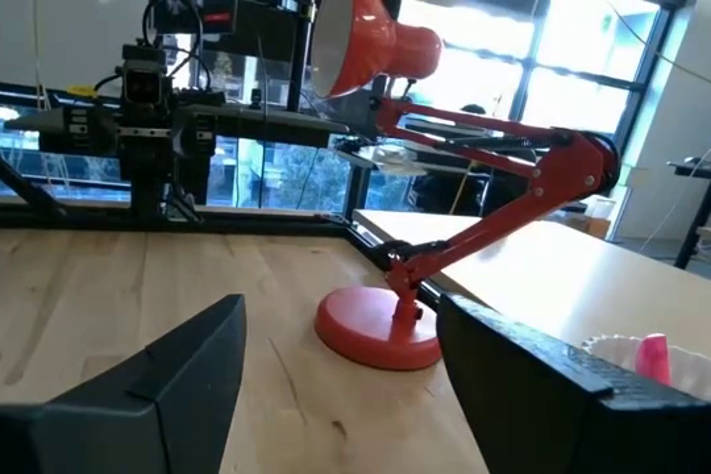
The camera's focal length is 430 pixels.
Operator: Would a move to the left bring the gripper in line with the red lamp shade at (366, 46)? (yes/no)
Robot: no
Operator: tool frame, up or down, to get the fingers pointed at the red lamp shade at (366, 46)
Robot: up
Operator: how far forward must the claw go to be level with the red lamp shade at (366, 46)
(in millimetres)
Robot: 371 mm
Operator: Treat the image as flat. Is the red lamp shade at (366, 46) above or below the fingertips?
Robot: above
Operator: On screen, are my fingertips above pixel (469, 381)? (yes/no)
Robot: yes
